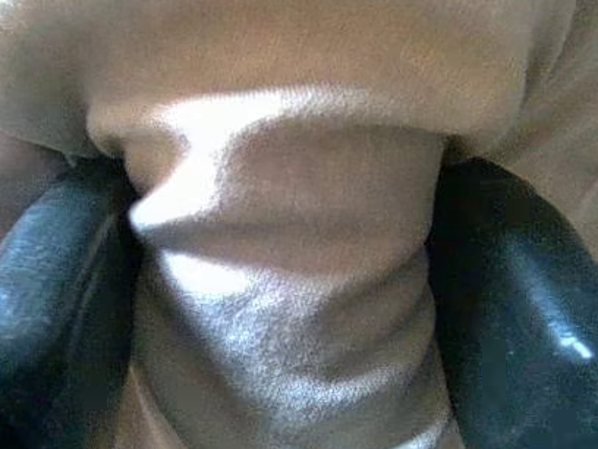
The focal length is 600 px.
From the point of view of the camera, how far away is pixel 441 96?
0.197 ft

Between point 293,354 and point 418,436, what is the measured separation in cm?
2.2

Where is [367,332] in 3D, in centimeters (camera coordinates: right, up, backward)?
(0.8, -1.2, -6.6)

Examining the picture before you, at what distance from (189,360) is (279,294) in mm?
16

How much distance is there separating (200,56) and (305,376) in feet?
0.119

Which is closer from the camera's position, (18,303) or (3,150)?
(18,303)

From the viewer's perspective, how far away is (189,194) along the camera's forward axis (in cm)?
6.0

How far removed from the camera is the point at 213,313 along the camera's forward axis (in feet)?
0.212

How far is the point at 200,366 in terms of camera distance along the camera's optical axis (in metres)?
0.069

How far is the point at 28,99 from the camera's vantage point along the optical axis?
0.211 feet

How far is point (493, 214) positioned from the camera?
0.069 m

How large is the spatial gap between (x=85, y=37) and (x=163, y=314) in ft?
0.106

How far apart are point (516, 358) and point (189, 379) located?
3.8cm

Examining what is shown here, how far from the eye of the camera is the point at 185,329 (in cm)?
6.8

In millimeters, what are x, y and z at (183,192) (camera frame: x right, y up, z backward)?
(-12, 3, -61)

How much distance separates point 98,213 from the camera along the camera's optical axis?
65mm

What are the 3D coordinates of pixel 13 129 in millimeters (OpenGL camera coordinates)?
(-35, 12, -70)

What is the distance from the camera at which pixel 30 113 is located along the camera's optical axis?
0.218 ft
